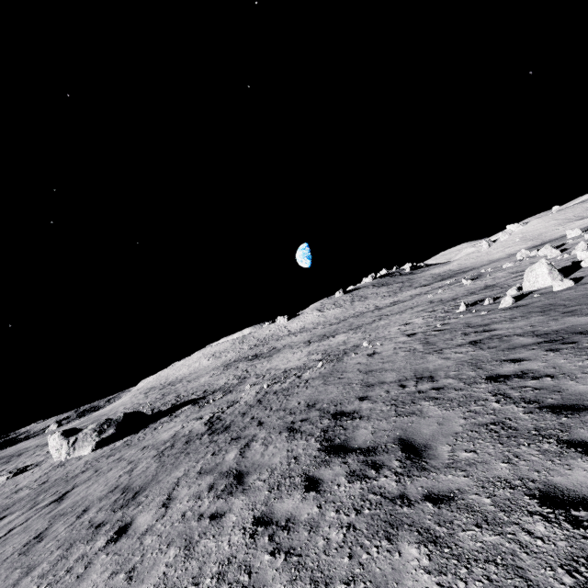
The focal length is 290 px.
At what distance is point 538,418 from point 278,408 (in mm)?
9131

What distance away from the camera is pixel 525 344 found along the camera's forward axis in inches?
323

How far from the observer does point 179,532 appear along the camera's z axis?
5547 mm

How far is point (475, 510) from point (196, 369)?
8064cm

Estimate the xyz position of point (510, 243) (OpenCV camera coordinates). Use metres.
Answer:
(53.31, -12.56, 72.44)

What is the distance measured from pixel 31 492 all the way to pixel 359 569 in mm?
21334

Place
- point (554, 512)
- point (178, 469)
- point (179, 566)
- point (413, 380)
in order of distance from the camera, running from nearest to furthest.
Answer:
point (554, 512)
point (179, 566)
point (413, 380)
point (178, 469)

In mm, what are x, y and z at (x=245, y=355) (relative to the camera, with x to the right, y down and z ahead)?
(-10941, 13858, 66688)

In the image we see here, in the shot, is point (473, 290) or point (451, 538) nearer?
point (451, 538)

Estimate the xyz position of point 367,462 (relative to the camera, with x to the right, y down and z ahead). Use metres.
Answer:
(1.34, 3.09, 5.39)

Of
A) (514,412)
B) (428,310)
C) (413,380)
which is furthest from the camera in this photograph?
(428,310)

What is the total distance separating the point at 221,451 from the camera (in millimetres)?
9430

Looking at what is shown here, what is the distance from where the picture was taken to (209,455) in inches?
378

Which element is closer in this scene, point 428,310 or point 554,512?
point 554,512

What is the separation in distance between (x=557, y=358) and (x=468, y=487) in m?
4.57

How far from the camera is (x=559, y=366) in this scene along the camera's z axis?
20.1 ft

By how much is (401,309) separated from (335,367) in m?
22.3

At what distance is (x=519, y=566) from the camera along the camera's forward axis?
8.74 feet

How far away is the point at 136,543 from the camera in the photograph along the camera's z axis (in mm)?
5770

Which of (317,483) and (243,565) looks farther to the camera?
(317,483)

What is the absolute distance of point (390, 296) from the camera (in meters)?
67.0

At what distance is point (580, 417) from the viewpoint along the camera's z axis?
4.32m

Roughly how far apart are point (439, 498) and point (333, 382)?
9082 mm
